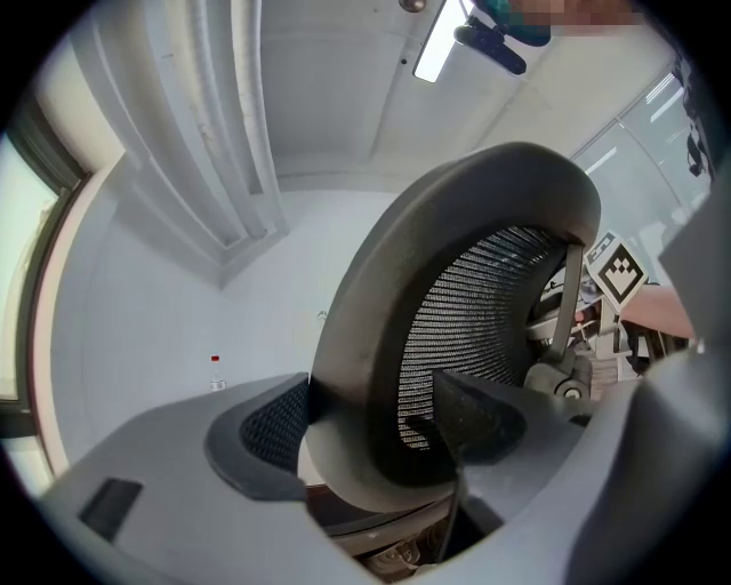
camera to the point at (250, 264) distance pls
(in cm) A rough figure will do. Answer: 114
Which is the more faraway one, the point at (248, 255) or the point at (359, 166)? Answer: point at (359, 166)
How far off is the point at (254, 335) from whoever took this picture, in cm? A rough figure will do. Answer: 101
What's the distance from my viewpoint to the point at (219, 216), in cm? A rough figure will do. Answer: 89
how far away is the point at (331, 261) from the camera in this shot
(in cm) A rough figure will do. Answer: 129
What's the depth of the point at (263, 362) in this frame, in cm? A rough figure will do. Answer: 97
